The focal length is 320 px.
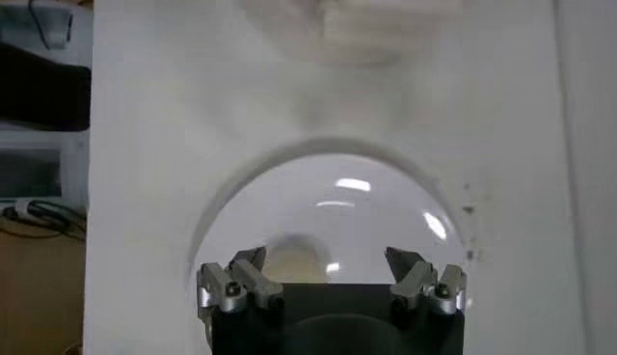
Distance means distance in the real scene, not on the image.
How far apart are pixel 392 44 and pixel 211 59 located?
0.724 feet

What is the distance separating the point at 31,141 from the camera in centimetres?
81.6

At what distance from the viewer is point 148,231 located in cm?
34.1

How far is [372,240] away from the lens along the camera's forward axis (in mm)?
365

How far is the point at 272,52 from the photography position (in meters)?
0.37

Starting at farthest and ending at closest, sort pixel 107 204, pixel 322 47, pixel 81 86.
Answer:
pixel 81 86, pixel 322 47, pixel 107 204

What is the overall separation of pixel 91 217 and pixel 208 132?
0.15 meters

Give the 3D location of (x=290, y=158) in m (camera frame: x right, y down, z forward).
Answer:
(-0.025, -0.023, 0.367)

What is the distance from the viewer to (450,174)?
392mm

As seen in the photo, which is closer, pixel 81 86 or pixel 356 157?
pixel 356 157

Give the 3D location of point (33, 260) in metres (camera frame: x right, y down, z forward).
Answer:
(-0.824, 0.242, 0.925)

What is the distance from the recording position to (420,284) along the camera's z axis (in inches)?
6.29

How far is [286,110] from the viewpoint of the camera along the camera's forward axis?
1.216 feet

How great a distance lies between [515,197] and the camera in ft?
1.32

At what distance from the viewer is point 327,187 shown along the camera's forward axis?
1.158ft

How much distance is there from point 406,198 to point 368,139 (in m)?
0.08

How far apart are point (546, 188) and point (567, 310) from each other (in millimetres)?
156

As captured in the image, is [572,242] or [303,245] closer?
[303,245]

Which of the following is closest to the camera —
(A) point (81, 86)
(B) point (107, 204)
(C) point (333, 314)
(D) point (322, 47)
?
(C) point (333, 314)

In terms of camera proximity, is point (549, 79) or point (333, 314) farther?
point (549, 79)

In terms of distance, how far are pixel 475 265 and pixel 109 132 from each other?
0.46m

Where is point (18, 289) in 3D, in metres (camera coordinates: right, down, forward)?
(-0.856, 0.324, 0.917)

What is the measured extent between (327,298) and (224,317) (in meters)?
0.05
